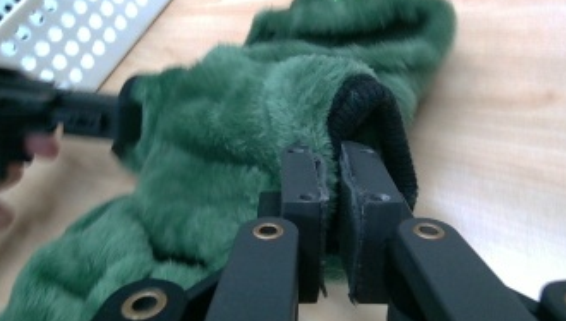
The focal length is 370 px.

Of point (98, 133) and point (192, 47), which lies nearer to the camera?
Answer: point (98, 133)
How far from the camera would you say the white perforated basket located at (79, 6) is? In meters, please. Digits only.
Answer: 0.304
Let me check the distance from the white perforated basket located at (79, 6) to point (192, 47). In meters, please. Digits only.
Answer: 0.107
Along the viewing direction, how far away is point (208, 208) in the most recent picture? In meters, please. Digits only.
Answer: 0.117
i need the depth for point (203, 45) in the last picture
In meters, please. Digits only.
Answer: 0.278
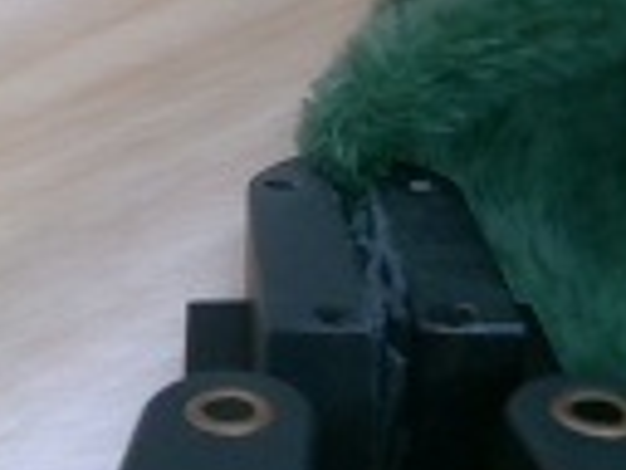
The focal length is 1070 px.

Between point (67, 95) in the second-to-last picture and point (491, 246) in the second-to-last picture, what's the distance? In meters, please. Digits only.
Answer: 0.210
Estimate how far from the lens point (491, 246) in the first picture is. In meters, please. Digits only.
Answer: 0.120
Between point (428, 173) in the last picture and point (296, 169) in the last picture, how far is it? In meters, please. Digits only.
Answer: 0.013
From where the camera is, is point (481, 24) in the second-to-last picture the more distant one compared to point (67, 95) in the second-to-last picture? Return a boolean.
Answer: false
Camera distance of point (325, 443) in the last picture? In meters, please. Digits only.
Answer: 0.080
